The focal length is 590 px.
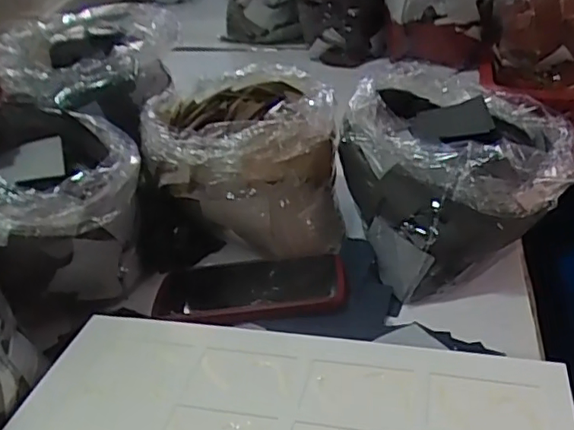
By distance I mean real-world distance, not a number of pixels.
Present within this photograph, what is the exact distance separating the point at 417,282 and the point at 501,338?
83 mm

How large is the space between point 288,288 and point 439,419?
27.2 centimetres

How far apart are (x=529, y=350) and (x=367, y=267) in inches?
6.12

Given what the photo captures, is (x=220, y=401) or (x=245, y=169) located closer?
(x=220, y=401)

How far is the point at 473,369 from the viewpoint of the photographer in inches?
15.62

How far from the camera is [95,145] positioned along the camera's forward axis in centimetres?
56.0

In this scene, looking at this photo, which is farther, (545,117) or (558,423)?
(545,117)

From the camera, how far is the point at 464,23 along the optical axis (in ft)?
3.399

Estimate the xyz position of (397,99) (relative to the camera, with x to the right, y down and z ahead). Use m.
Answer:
(0.117, -0.122, 0.622)

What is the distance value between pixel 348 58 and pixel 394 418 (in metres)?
0.938

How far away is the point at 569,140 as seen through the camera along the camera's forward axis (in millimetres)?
537

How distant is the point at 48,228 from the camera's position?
1.571 ft

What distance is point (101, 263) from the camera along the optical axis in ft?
1.743

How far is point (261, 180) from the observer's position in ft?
1.883

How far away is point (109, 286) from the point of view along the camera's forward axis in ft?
1.809

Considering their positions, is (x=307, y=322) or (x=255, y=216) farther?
(x=255, y=216)

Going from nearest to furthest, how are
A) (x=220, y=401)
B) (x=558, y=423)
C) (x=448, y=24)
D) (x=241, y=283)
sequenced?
(x=558, y=423) → (x=220, y=401) → (x=241, y=283) → (x=448, y=24)

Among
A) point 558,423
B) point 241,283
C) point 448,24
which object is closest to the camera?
point 558,423

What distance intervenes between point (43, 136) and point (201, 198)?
15.7 cm

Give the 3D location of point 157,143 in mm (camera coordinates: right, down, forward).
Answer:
(-126, -70, 579)

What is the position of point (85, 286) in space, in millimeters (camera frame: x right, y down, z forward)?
(-178, 63, 526)

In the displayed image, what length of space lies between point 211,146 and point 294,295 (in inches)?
7.09

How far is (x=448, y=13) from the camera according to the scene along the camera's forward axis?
40.44 inches
